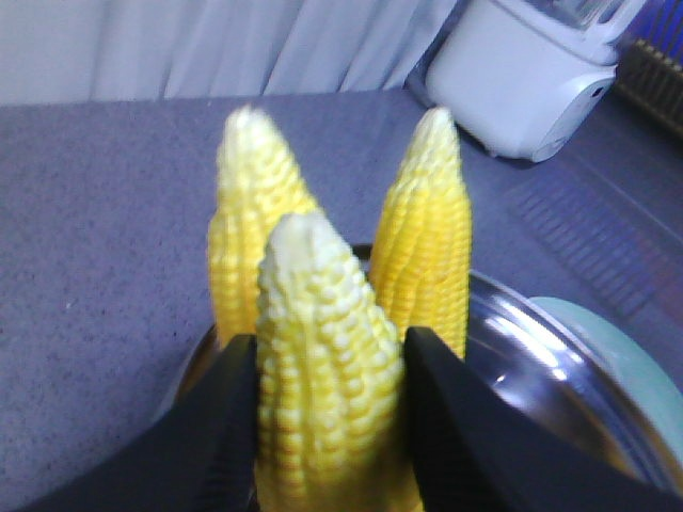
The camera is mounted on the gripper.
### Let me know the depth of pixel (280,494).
Somewhere near 0.105 m.

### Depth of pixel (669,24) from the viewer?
I'd estimate 1.017 m.

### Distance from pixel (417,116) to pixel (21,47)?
Somewhere around 0.499 m.

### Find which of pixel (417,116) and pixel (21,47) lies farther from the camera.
pixel (417,116)

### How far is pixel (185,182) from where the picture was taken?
It's roughly 0.455 m from the lens.

